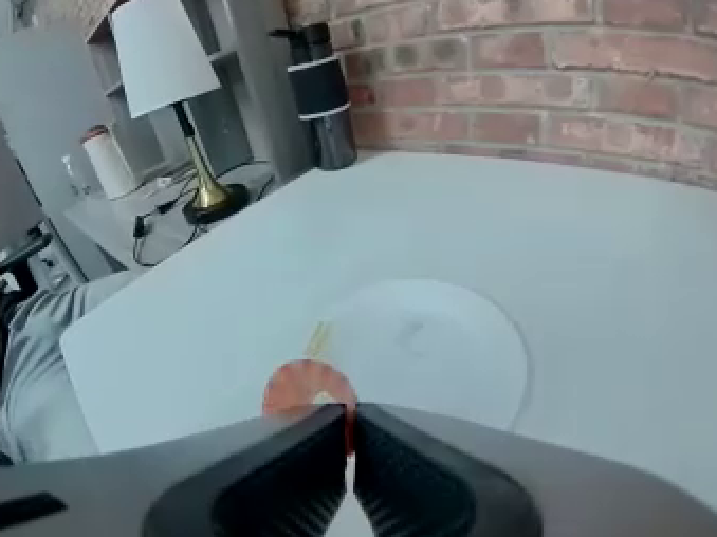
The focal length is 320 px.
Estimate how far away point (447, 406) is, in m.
0.172
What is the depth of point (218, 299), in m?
0.309
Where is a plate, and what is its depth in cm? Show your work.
Location: (430, 341)
Endpoints: (321, 323), (526, 366)
Span in pixels = sqrt((526 - 321)^2 + (366 - 323)^2) = 209 px
Physical span: about 14.4 cm
Depth = focal length * physical span / span in pixels = 320 * 14.4 / 209 = 22.0 cm
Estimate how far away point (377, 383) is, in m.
0.194
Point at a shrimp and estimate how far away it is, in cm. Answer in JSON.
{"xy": [303, 392], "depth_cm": 11.5}
